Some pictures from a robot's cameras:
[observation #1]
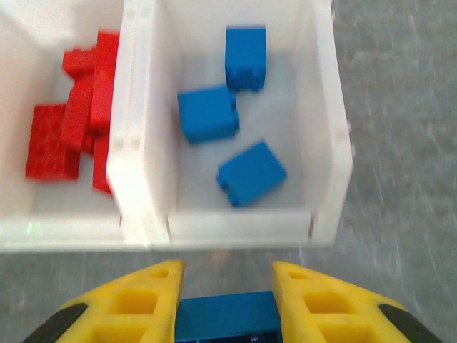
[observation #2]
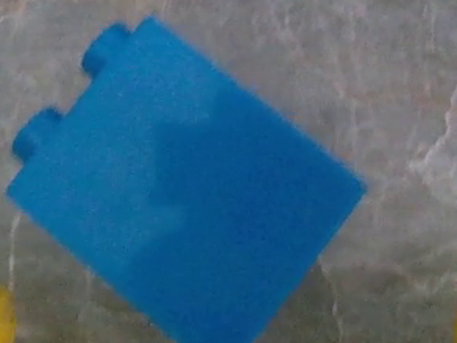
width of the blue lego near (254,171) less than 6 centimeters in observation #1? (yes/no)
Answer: yes
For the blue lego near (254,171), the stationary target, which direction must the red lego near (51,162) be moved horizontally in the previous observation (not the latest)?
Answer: right
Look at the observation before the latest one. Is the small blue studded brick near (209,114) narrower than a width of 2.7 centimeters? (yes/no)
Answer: no
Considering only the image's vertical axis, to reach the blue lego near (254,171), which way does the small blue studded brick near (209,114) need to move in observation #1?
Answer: down
